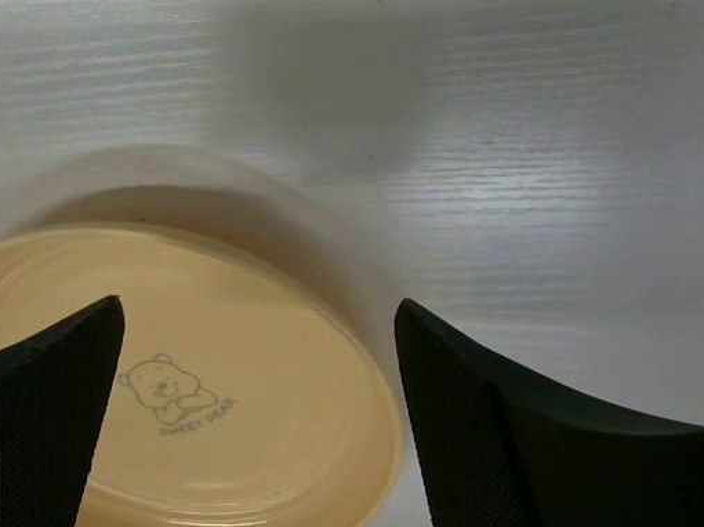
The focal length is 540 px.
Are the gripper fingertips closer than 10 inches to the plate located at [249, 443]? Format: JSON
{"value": true}
